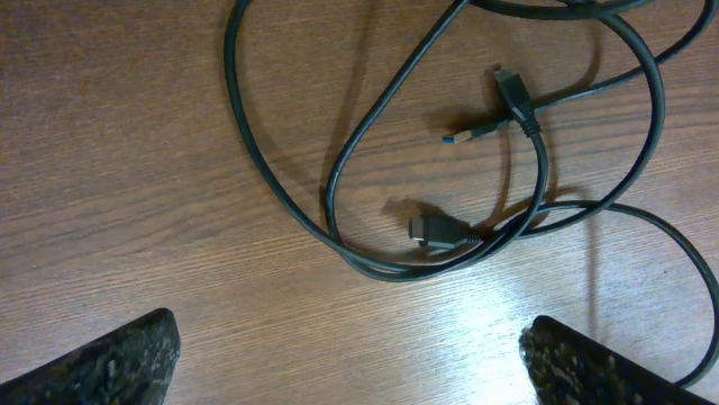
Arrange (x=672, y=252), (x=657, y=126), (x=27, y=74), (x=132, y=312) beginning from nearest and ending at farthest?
(x=27, y=74) < (x=132, y=312) < (x=657, y=126) < (x=672, y=252)

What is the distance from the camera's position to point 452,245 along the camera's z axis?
22.6cm

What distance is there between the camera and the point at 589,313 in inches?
10.84

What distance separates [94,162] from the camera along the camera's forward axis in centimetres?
19.2

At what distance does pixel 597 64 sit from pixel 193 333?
0.310m

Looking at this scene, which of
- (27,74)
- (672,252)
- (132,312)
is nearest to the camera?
(27,74)

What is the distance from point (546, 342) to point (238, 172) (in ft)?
0.569

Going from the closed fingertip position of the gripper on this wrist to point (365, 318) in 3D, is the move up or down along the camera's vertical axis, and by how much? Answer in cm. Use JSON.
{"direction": "down", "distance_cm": 4.2}

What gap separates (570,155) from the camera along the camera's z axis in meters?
0.248

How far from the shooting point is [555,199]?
0.826 ft

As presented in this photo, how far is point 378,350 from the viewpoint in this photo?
9.65 inches

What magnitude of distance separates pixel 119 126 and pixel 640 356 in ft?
1.330

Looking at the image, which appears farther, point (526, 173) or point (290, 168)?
point (526, 173)

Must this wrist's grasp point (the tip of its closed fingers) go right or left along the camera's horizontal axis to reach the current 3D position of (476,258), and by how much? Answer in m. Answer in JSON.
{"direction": "right", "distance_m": 0.077}

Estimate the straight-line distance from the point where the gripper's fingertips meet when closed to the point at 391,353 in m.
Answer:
0.169

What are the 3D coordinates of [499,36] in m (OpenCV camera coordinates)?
(0.086, -0.103, 0.224)

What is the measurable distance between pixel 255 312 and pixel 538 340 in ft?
0.573

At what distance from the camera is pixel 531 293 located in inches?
10.30

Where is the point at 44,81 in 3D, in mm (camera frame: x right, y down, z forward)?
(-159, -61, 182)

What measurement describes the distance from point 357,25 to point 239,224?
133 millimetres

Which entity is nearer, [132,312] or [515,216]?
[132,312]

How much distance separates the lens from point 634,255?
274mm

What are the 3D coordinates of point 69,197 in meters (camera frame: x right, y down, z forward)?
(-0.155, -0.003, 0.193)

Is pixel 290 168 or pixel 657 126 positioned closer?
pixel 290 168

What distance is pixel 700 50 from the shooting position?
25.4 centimetres

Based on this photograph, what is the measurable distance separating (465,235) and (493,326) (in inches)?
3.03

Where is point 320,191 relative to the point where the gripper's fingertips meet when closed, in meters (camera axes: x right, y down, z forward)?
(-0.023, -0.041, 0.124)
